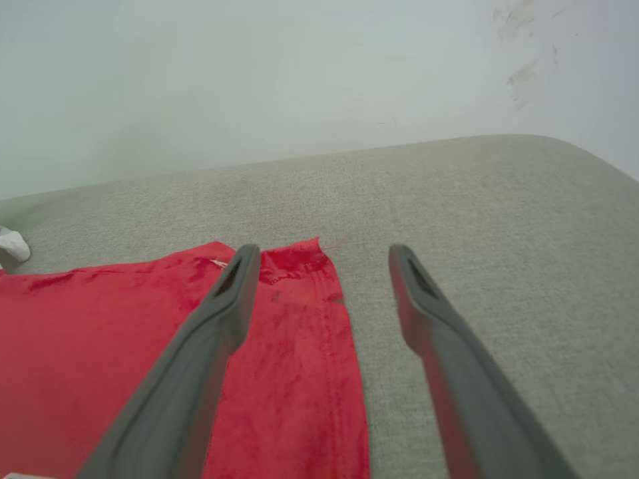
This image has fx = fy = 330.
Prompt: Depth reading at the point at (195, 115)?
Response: Looks like 0.553m.

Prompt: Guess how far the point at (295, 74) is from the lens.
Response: Around 0.517m.

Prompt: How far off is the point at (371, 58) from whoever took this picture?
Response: That's 0.505m.

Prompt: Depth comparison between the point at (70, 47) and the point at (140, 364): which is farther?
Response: It would be the point at (70, 47).

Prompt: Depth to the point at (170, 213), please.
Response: About 0.328m.

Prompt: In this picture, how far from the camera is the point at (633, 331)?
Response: Maybe 0.177m.

